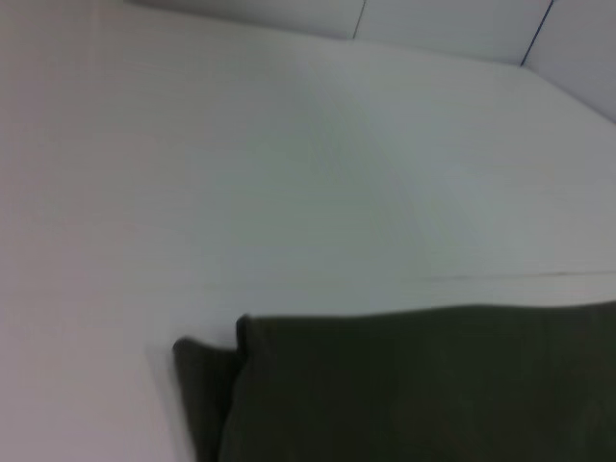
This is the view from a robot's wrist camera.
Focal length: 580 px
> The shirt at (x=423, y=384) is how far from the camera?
approx. 13.9 inches
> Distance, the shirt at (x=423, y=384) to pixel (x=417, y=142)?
approx. 14.9 inches
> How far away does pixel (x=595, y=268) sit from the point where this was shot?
approx. 21.1 inches
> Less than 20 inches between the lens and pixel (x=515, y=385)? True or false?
true
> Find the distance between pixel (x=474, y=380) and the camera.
approx. 14.5 inches
